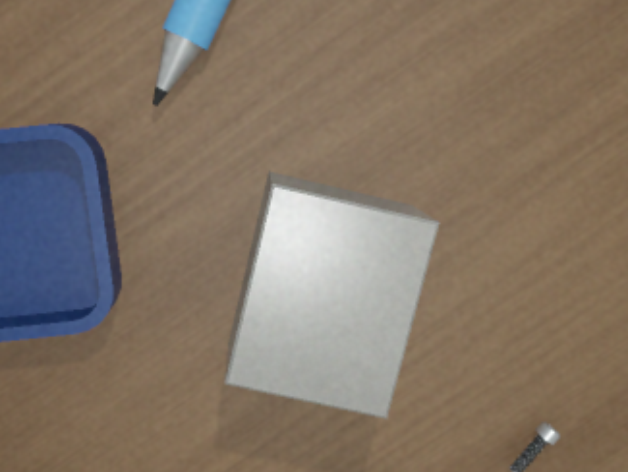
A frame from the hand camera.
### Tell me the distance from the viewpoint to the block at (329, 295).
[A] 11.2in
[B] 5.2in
A

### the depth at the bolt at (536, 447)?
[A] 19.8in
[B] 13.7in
B

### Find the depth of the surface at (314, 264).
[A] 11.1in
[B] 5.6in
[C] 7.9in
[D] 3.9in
A

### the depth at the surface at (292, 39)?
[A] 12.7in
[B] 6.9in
A

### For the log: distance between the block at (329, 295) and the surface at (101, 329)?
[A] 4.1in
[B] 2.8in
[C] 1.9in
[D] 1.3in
A

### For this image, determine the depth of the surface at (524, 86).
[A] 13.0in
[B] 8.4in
A

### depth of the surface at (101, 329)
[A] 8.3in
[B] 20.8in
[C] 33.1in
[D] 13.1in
D

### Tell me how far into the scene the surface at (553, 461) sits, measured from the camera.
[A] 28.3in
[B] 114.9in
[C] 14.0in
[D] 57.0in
C

